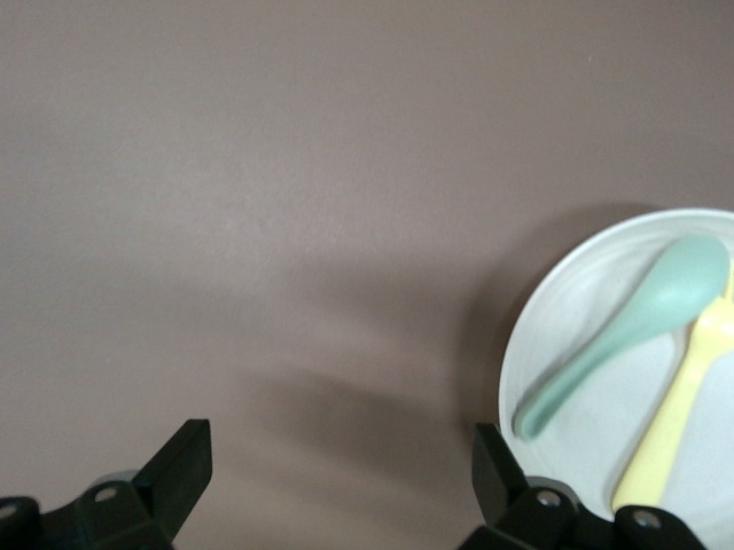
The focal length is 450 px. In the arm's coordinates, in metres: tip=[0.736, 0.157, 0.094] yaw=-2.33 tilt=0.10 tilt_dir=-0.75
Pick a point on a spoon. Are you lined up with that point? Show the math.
Spoon: pixel (689, 274)
Spot straight below the gripper: (353, 387)
Offset right in the image ≈ 0.181 m
Offset up in the image ≈ 0.063 m
Image right, in the arm's axes = (cos(yaw), sin(yaw)) = (cos(-2.33), sin(-2.33)) = (-0.688, -0.725)
Image up, in the arm's axes = (-sin(yaw), cos(yaw)) = (0.725, -0.688)
Move = offset right × image right + offset up × image up = 0.181 × (-0.688, -0.725) + 0.063 × (0.725, -0.688) = (-0.079, -0.175) m
New position = tip + move = (0.736, 0.157) + (-0.079, -0.175) = (0.657, -0.018) m
Length of the move = √((-0.079)² + (-0.175)²) = 0.192 m
Lined up (within 0.02 m)? 0.192 ≥ 0.02, so no
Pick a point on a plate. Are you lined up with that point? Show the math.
Plate: pixel (585, 447)
Spot straight below the gripper: (353, 387)
Offset right in the image ≈ 0.136 m
Offset up in the image ≈ -0.038 m
Image right, in the arm's axes = (cos(yaw), sin(yaw)) = (cos(-2.33), sin(-2.33)) = (-0.688, -0.725)
Image up, in the arm's axes = (-sin(yaw), cos(yaw)) = (0.725, -0.688)
Move = offset right × image right + offset up × image up = 0.136 × (-0.688, -0.725) + (-0.038) × (0.725, -0.688) = (-0.121, -0.072) m
New position = tip + move = (0.736, 0.157) + (-0.121, -0.072) = (0.615, 0.085) m
Length of the move = √((-0.121)² + (-0.072)²) = 0.141 m
Lined up (within 0.02 m)? 0.141 ≥ 0.02, so no
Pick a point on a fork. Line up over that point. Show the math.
Fork: pixel (646, 476)
Spot straight below the gripper: (353, 387)
Offset right in the image ≈ 0.168 m
Offset up in the image ≈ -0.052 m
Image right, in the arm's axes = (cos(yaw), sin(yaw)) = (cos(-2.33), sin(-2.33)) = (-0.688, -0.725)
Image up, in the arm's axes = (-sin(yaw), cos(yaw)) = (0.725, -0.688)
Move = offset right × image right + offset up × image up = 0.168 × (-0.688, -0.725) + (-0.052) × (0.725, -0.688) = (-0.153, -0.086) m
New position = tip + move = (0.736, 0.157) + (-0.153, -0.086) = (0.583, 0.071) m
Length of the move = √((-0.153)² + (-0.086)²) = 0.176 m
Lined up to begin with (within 0.02 m)? 0.176 ≥ 0.02, so no
